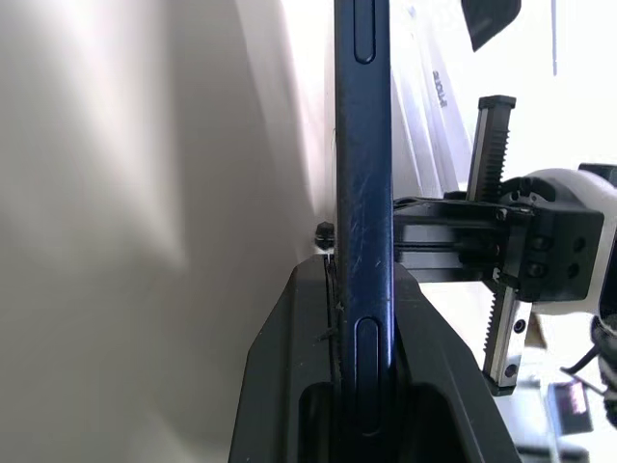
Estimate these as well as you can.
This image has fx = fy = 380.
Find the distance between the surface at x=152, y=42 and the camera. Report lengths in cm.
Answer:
9.0 centimetres.
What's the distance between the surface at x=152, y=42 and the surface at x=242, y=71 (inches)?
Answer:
1.2 inches.
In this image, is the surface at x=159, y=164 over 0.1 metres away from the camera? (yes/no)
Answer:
No.
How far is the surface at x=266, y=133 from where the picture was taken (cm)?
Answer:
11.9 centimetres.
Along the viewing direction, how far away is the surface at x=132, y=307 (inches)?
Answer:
3.0 inches.
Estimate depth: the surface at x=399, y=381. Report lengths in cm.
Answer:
6.1 centimetres.
